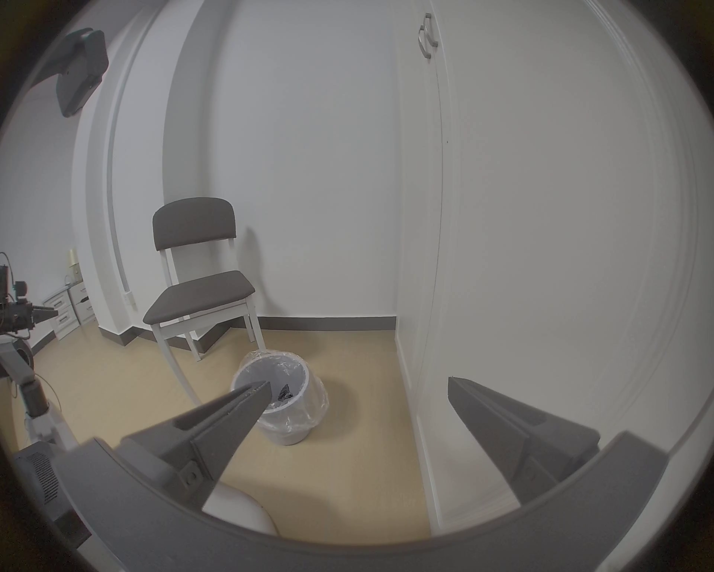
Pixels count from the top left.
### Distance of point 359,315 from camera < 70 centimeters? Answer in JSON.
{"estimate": false}

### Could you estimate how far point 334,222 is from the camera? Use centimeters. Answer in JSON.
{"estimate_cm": 92.0}

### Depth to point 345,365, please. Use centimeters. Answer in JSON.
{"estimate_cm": 86.7}

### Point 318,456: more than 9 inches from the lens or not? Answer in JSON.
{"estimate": true}

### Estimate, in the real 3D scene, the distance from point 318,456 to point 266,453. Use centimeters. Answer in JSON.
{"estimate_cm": 17.3}

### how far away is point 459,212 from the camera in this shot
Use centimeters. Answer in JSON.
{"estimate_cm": 26.6}

